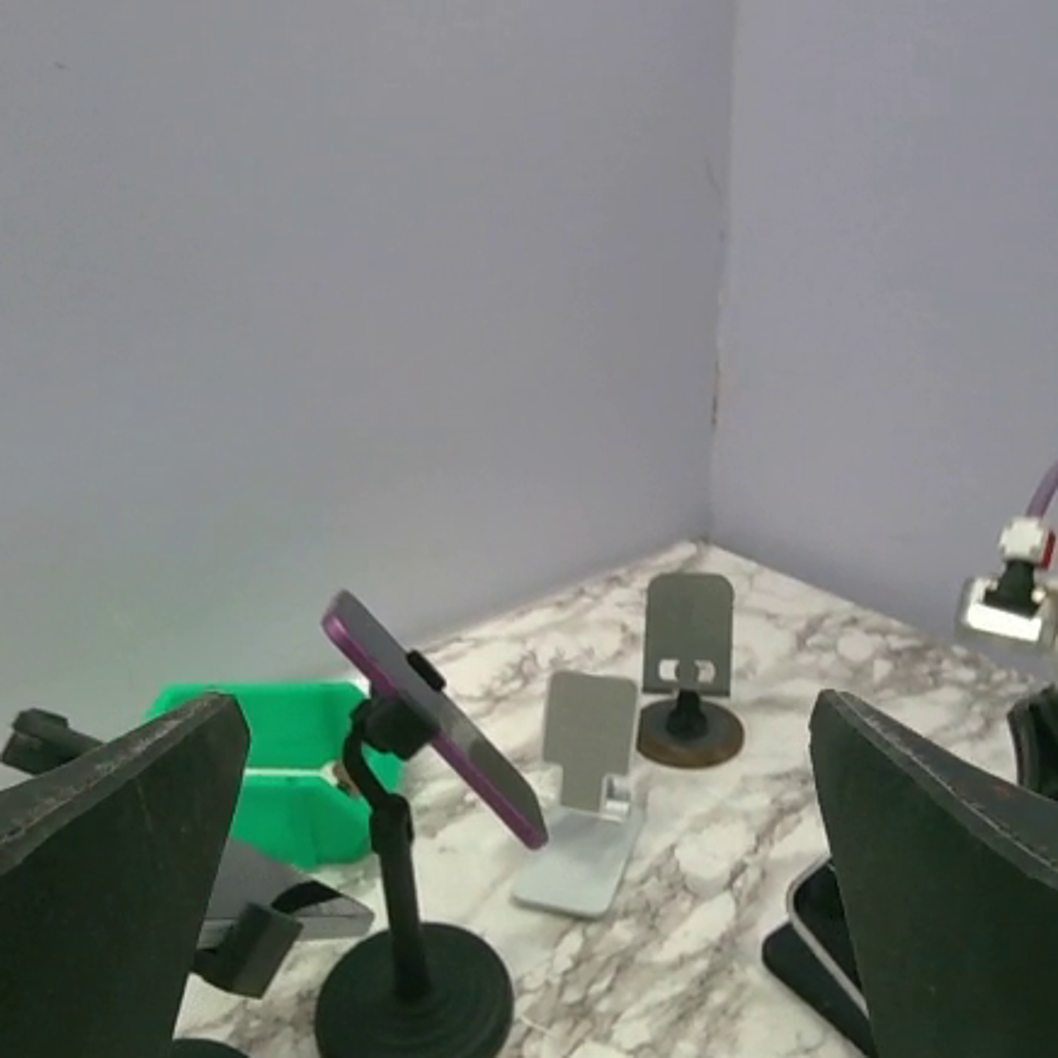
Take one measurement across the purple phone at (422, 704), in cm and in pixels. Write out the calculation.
Actual size ~ 14.8 cm
Edge pixels: (331, 605), (546, 839)
Apparent size = sqrt((546 - 331)**2 + (839 - 605)**2) = 318 px
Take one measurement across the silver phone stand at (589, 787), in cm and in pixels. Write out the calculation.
Actual size ~ 15.4 cm
Edge pixels: (568, 913), (609, 678)
Apparent size = sqrt((609 - 568)**2 + (913 - 678)**2) = 239 px
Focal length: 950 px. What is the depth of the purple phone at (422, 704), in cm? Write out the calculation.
Distance from the camera = focal length * actual size / apparent size = 950 * 14.8 / 318 = 44.2 cm
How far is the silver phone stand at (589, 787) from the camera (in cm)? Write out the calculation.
Distance from the camera = focal length * actual size / apparent size = 950 * 15.4 / 239 = 61.2 cm
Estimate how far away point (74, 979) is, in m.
0.097
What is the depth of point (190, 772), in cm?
12.7
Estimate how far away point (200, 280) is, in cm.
68.0
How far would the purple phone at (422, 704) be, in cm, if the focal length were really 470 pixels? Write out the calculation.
Distance from the camera = focal length * actual size / apparent size = 470 * 14.8 / 318 = 21.9 cm
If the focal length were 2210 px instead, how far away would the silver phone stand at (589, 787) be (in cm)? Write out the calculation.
Distance from the camera = focal length * actual size / apparent size = 2210 * 15.4 / 239 = 142.4 cm
